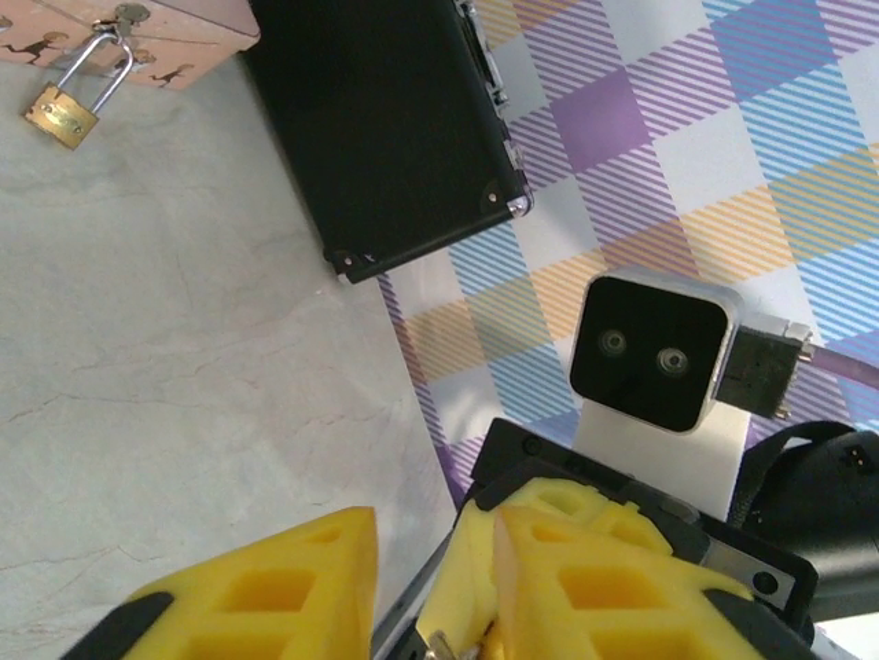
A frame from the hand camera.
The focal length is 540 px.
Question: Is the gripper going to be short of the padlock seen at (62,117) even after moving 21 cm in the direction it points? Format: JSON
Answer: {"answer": true}

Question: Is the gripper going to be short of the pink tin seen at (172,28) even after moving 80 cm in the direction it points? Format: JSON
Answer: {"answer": false}

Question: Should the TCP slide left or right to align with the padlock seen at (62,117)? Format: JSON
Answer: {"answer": "left"}

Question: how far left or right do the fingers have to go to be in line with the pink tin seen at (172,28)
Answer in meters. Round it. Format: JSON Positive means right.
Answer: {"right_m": -0.17}

